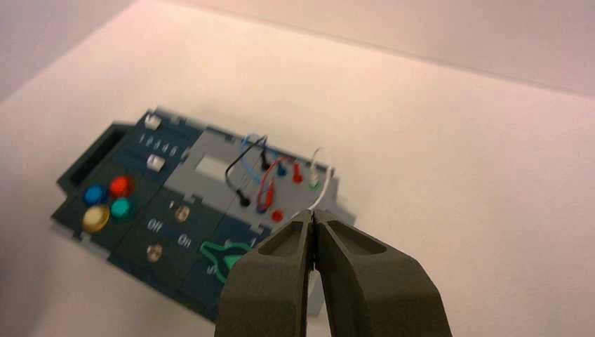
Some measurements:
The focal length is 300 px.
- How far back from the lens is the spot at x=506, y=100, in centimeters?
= 53
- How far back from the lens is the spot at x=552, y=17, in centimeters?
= 46
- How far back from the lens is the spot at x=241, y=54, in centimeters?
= 65
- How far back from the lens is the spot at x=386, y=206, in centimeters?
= 44
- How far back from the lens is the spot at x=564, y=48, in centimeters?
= 48
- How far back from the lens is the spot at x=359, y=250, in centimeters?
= 9
